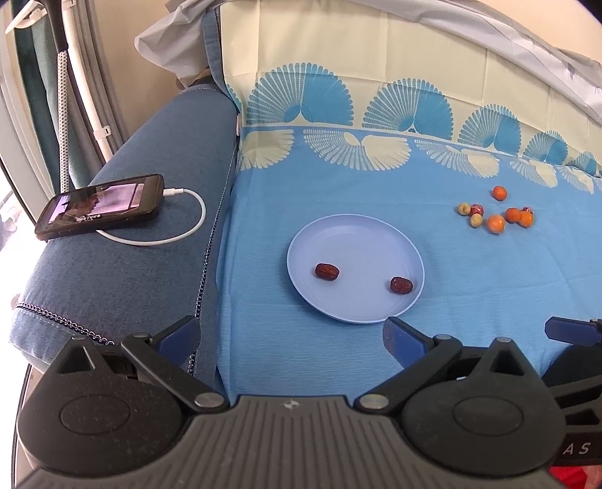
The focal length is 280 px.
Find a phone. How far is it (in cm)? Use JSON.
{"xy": [128, 201], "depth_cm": 25.5}
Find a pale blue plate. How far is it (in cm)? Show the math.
Location: (371, 252)
Opposite edges: (286, 257), (424, 280)
Apparent size = sqrt((424 - 286)^2 + (280 - 257)^2) = 140 px
Real size: about 19.9 cm
Depth = focal length * real size / apparent size = 280 * 19.9 / 140 = 39.8 cm
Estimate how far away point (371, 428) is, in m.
0.050
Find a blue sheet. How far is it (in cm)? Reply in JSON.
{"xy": [488, 286], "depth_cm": 37.5}
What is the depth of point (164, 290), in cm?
25.1
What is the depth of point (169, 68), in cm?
54.4
